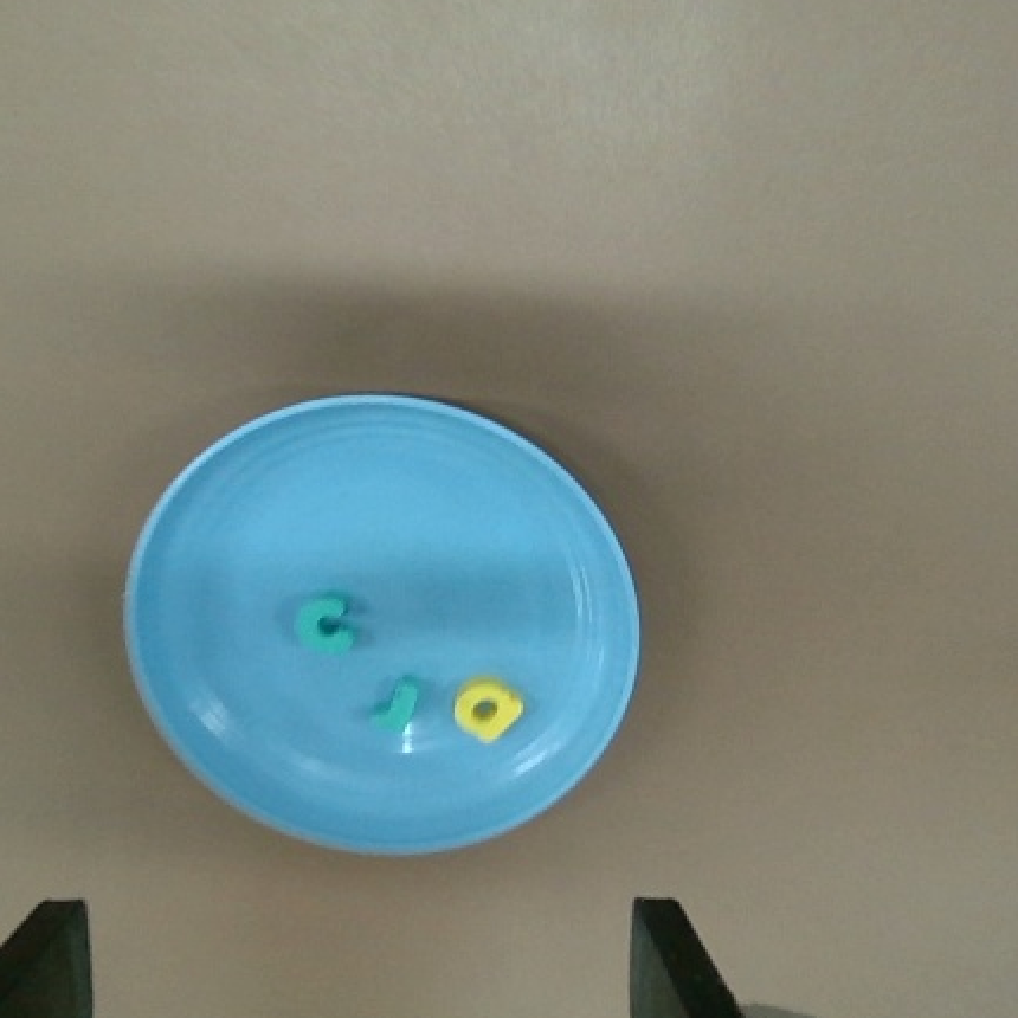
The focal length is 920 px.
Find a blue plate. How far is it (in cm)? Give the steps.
Location: (363, 555)
Edge pixels: (126, 625), (638, 625)
Apparent size = 638 − 126 = 512 px
Actual size ≈ 19.7 cm
Distance from the camera = focal length × actual size ÷ apparent size = 920 × 19.7 ÷ 512 = 35.4 cm
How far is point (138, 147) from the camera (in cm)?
30.9
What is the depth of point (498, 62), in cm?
29.3
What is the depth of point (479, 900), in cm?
43.6
